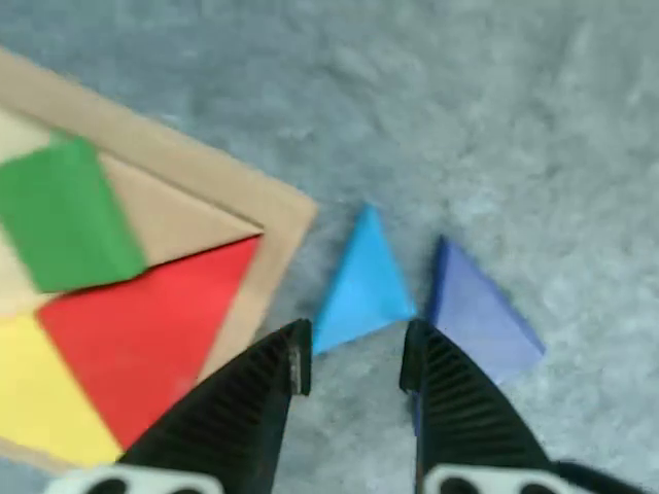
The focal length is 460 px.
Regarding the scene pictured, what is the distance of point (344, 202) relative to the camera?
13.0 cm

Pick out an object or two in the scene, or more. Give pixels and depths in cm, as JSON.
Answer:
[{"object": "yellow triangle", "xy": [31, 402], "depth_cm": 14.5}, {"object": "green square", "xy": [67, 211], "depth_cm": 11.8}, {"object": "light-blue triangle", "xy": [362, 279], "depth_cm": 13.0}, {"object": "red triangle", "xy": [155, 320], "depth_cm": 13.4}]

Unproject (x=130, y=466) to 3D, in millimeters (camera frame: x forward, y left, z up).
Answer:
(76, 35, -36)

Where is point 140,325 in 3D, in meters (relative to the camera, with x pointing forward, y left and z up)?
(0.134, 0.058, -0.023)

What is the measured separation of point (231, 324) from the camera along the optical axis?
0.134 m

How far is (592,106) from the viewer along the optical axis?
121mm

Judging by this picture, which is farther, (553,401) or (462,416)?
(553,401)

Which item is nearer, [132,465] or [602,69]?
[132,465]

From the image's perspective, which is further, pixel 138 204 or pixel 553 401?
pixel 553 401

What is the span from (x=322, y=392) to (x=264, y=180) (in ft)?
0.238

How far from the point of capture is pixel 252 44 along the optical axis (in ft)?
0.387

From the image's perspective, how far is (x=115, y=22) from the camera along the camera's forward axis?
0.384ft

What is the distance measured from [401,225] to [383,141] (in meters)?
0.024

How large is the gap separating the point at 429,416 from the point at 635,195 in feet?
0.291

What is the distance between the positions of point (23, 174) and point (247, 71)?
0.062m

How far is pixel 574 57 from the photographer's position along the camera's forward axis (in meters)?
0.118

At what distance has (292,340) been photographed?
0.115 metres

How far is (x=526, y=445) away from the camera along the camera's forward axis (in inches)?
3.26
